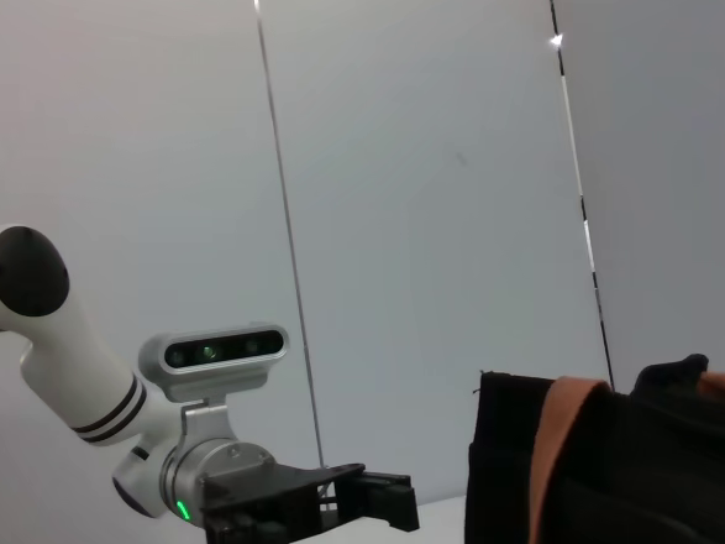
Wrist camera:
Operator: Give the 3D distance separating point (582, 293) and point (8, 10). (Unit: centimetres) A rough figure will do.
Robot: ~75 centimetres
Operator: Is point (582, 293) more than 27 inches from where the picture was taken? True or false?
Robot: True
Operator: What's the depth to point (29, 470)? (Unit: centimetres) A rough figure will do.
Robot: ~79 centimetres
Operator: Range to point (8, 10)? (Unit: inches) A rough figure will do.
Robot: ~32 inches
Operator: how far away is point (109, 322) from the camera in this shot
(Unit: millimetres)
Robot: ~817 millimetres
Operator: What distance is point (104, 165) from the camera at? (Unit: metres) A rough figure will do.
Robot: ~0.83 metres
